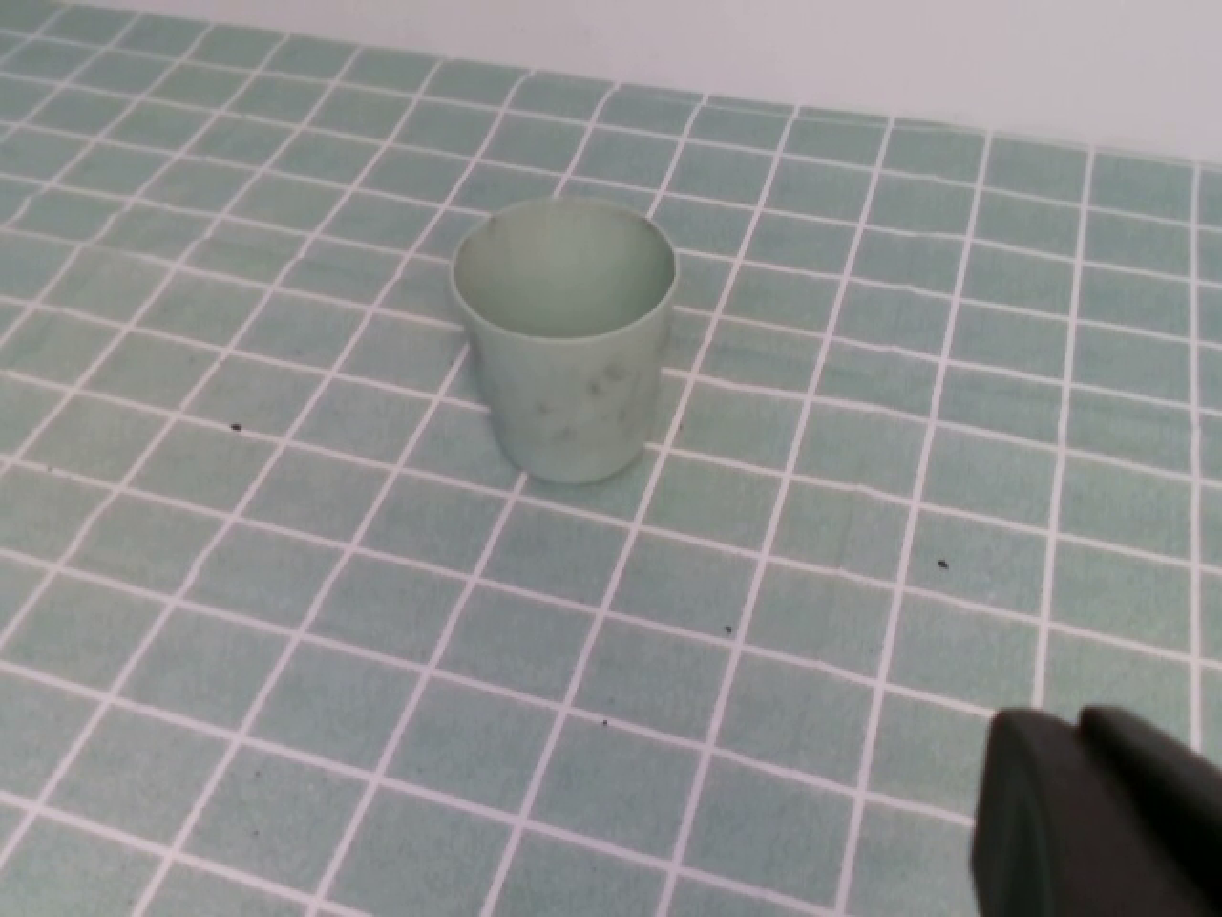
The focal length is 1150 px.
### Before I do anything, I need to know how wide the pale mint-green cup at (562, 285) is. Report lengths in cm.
6.9 centimetres

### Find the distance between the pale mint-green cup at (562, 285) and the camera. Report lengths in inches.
17.2 inches

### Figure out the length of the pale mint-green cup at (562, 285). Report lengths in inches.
4.1 inches

